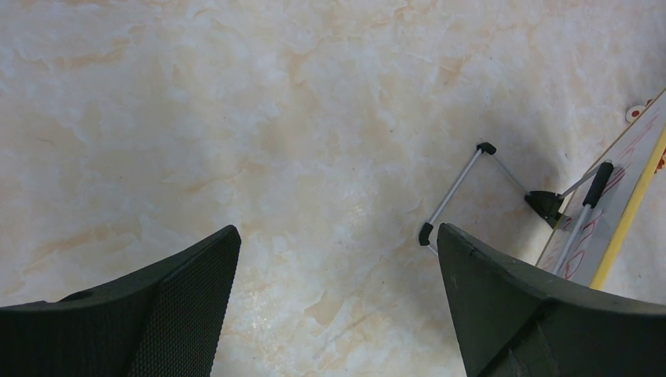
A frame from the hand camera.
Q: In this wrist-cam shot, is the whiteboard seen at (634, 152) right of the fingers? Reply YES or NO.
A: YES
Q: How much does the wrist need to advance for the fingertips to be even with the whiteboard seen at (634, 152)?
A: approximately 119mm
